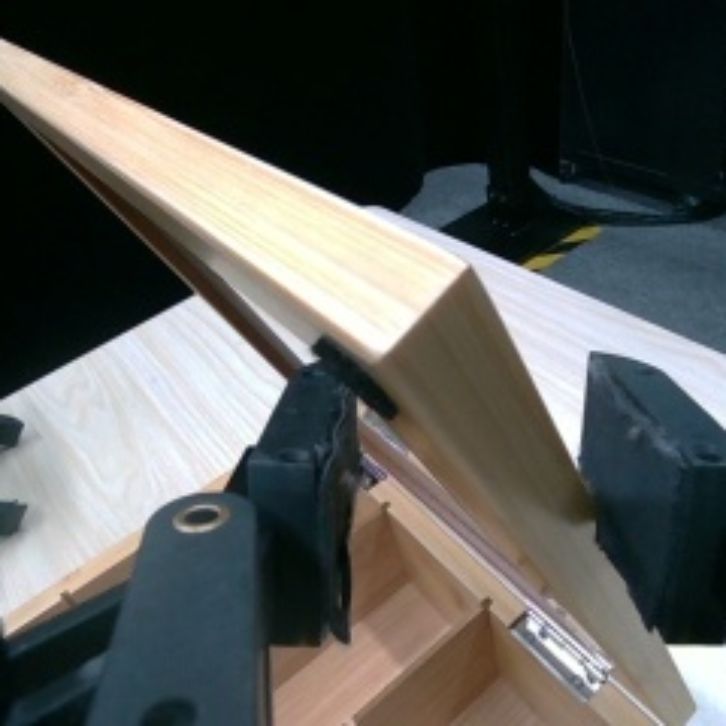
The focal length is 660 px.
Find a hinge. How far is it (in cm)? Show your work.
Position in the image: (570, 660)
Edges: (521, 615), (599, 686)
Apparent span = sqrt((599 - 521)^2 + (686 - 615)^2) = 105 px
True span ≈ 3.8 cm
Depth = focal length * true span / apparent span = 660 * 3.8 / 105 = 23.9 cm
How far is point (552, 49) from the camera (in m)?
1.593
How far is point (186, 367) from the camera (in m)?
0.551
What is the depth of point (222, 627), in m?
0.053
